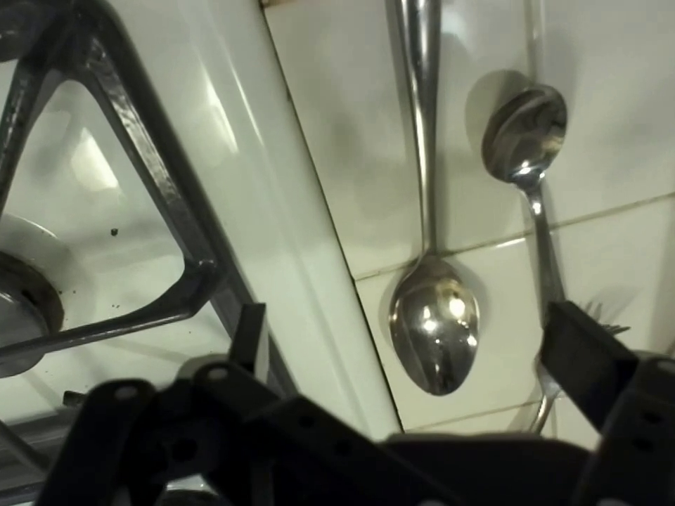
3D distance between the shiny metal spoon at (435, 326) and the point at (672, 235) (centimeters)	10.6
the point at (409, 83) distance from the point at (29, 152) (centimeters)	15.9
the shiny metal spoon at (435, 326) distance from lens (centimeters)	22.0
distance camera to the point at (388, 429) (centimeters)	29.3
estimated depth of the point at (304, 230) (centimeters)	21.0
